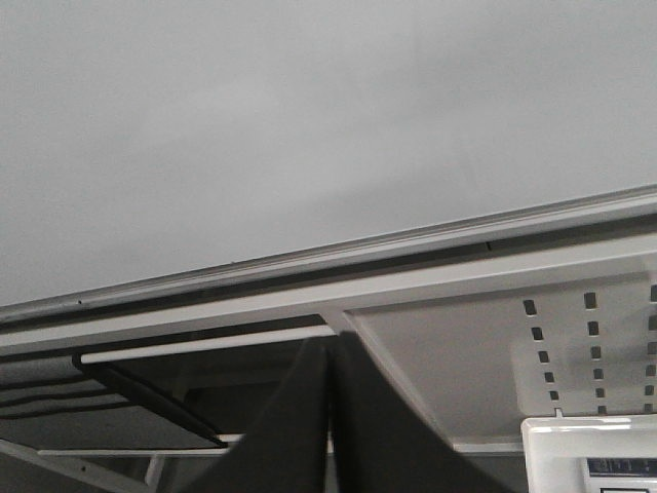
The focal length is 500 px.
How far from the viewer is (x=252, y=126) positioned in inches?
10.12

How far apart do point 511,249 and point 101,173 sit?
25.9 cm

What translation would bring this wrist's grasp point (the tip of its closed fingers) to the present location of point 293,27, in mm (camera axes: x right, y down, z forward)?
(-17, -120, 97)

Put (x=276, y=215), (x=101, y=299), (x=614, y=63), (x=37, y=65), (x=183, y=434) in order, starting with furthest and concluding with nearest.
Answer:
1. (x=183, y=434)
2. (x=101, y=299)
3. (x=276, y=215)
4. (x=37, y=65)
5. (x=614, y=63)

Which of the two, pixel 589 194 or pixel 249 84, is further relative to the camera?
pixel 589 194

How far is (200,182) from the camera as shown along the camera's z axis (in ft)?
0.96

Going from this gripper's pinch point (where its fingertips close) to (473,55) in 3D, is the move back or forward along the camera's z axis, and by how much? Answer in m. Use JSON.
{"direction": "forward", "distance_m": 0.099}

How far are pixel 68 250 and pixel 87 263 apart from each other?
17mm

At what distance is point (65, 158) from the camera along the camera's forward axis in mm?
288

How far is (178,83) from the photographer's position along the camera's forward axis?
0.24m

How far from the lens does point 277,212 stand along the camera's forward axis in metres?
0.31

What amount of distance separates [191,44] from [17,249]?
0.777 feet

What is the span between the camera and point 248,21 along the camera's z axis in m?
0.21

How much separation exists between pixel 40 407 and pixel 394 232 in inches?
22.91

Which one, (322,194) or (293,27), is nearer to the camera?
(293,27)

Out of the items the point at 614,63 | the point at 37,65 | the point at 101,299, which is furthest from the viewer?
the point at 101,299

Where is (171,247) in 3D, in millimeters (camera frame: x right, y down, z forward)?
(-110, 8, 346)

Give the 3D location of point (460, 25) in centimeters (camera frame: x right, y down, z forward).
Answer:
(5.2, -8.6, 20.7)

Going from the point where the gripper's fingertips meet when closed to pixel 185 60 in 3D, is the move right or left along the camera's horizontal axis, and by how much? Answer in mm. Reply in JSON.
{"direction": "left", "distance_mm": 68}

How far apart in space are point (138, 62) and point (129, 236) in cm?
14.1

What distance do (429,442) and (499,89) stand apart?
0.630ft

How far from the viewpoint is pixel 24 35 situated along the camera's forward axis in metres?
0.23

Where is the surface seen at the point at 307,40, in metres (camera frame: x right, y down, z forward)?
(-0.011, -0.084, 0.218)

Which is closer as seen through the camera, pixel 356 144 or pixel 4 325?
pixel 356 144

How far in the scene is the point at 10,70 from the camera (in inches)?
9.64

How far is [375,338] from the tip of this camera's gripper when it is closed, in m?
0.33

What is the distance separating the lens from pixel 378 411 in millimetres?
80
